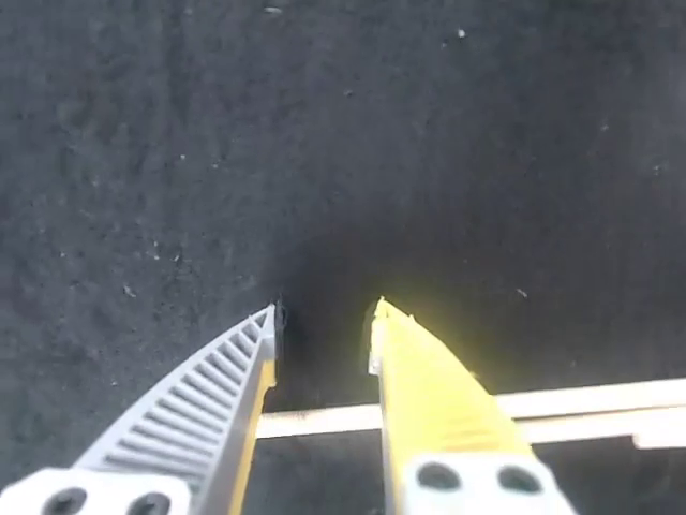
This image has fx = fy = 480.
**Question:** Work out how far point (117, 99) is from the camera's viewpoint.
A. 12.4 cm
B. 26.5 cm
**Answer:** A.

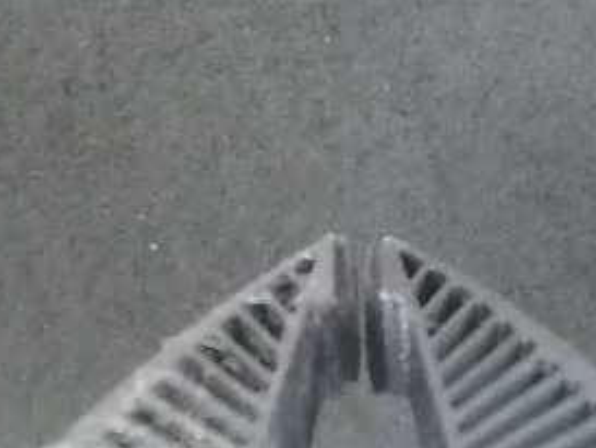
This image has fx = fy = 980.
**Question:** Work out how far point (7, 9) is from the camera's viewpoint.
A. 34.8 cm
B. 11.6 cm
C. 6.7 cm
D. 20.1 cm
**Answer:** D.

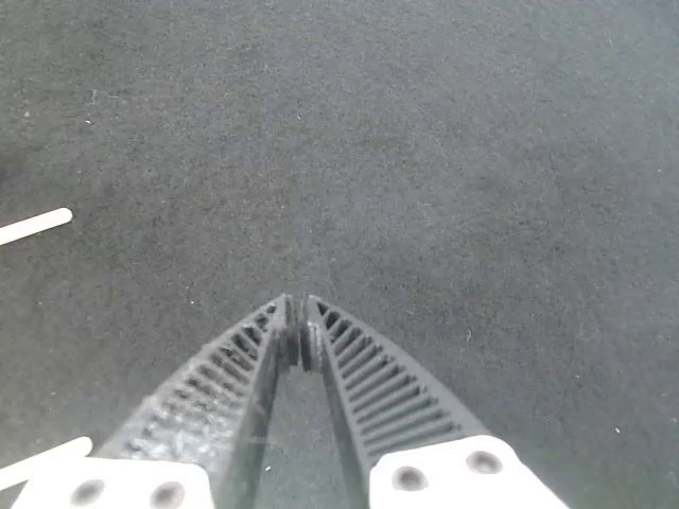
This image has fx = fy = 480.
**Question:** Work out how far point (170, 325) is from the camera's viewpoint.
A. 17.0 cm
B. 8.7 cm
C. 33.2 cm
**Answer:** A.

